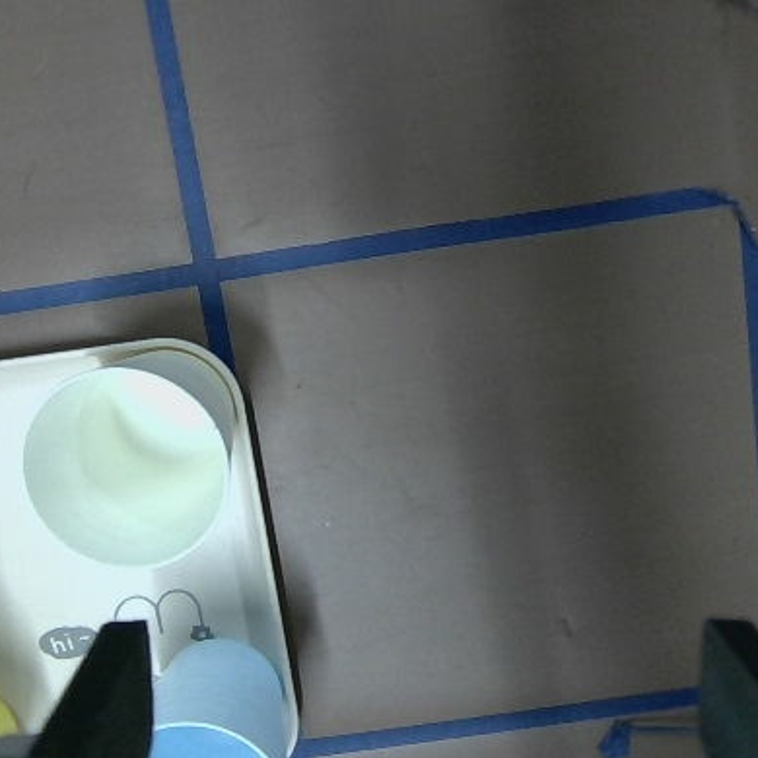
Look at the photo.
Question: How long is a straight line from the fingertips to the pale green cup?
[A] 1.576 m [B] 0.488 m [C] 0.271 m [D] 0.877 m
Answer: C

